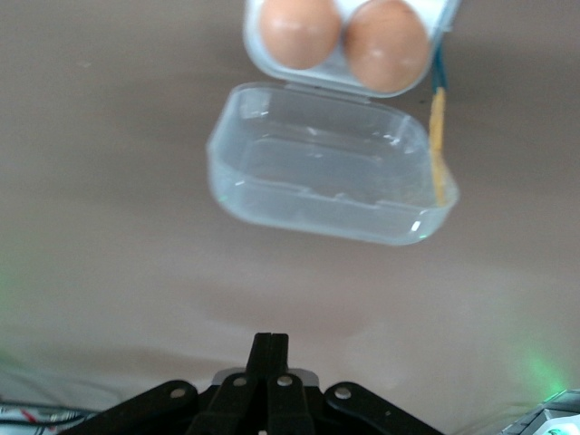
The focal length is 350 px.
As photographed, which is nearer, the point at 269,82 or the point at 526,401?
the point at 269,82

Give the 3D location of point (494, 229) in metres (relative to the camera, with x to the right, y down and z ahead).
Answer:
(0.179, 0.007, 0.309)

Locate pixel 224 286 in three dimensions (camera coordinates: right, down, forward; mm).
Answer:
(-72, 69, 370)

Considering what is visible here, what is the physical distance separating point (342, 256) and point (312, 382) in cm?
21.3

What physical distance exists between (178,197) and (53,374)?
41.1 centimetres

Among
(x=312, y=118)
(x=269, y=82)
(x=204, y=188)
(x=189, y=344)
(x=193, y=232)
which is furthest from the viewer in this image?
(x=189, y=344)

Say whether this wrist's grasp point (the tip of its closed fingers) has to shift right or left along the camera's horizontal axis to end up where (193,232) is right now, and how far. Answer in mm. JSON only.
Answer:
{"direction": "left", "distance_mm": 81}

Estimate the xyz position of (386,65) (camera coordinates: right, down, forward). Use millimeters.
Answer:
(47, -78, 176)

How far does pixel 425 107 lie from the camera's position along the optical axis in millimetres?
240

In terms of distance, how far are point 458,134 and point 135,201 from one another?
0.264 meters

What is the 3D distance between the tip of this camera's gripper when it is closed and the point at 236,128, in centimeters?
11.2

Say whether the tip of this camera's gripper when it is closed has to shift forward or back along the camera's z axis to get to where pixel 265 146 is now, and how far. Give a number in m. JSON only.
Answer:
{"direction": "forward", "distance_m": 0.033}

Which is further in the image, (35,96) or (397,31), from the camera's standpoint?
(35,96)

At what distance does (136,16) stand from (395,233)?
0.201m

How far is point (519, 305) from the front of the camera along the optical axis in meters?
0.376

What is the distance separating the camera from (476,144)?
25.8 cm

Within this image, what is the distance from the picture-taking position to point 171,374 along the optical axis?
0.497m

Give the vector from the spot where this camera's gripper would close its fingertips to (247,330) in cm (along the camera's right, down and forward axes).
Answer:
(-4.3, 6.8, 25.5)

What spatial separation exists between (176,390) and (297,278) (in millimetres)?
253

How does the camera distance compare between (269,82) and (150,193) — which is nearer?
(269,82)

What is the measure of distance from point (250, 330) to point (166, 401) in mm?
324

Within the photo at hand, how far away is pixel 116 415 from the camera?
0.098 m

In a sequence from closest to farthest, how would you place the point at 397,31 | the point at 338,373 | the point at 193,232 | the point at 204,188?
the point at 397,31 < the point at 204,188 < the point at 193,232 < the point at 338,373

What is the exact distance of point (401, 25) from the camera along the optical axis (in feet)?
0.561

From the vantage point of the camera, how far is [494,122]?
0.809ft

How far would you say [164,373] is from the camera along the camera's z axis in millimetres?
496

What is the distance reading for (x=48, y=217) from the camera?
314 millimetres
